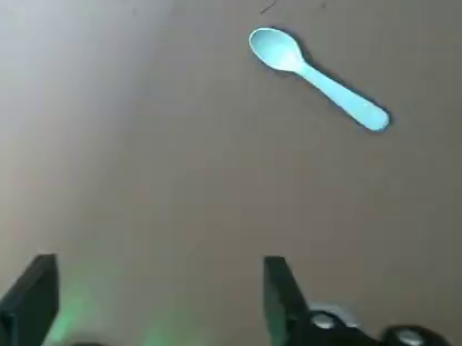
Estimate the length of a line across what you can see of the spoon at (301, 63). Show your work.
Physical size ≈ 15.6 cm
Edges: (252, 33), (389, 119)
Size in pixels = √((389 − 252)² + (119 − 33)²) = 162 px
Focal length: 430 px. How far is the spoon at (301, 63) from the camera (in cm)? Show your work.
Distance = focal length × physical size / size in pixels = 430 × 15.6 / 162 = 41.4 cm
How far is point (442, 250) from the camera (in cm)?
47.0
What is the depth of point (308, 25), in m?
0.397
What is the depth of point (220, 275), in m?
0.540
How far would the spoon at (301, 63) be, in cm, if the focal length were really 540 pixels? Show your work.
Distance = focal length × physical size / size in pixels = 540 × 15.6 / 162 = 52.0 cm
